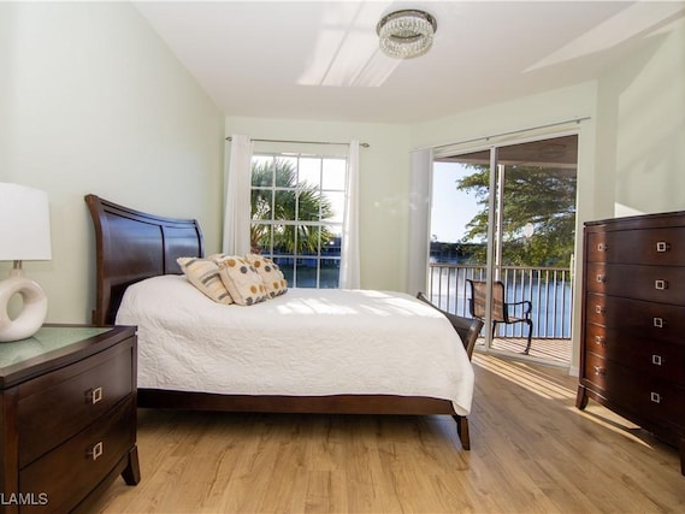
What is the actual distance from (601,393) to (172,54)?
12.2ft

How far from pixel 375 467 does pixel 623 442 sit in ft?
4.66

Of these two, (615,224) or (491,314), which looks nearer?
(615,224)

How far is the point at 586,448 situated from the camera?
1.93m

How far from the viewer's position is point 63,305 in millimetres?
1786

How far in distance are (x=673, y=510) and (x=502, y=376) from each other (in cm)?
162

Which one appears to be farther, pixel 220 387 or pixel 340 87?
pixel 340 87

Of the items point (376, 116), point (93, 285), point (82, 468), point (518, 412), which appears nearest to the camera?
point (82, 468)

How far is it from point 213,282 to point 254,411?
758mm

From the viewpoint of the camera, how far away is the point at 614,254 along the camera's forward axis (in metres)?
2.13

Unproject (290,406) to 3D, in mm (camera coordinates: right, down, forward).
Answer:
(-270, 785, 1939)

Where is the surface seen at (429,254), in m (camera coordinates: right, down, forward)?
(0.98, -0.03, 4.14)

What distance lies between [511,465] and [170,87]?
3225 millimetres

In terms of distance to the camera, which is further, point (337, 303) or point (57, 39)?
point (337, 303)

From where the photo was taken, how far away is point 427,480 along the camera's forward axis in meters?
1.64

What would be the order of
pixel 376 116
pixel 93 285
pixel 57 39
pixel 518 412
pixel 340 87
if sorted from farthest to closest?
1. pixel 376 116
2. pixel 340 87
3. pixel 518 412
4. pixel 93 285
5. pixel 57 39

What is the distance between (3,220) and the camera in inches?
44.5

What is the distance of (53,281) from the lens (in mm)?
1729

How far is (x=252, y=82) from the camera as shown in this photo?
3.21 metres

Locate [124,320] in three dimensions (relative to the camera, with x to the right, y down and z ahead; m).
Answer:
(-1.11, 0.33, 1.90)

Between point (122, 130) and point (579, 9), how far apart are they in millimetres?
2760

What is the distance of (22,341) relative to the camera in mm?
1270

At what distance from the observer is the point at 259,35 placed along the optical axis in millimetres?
2482
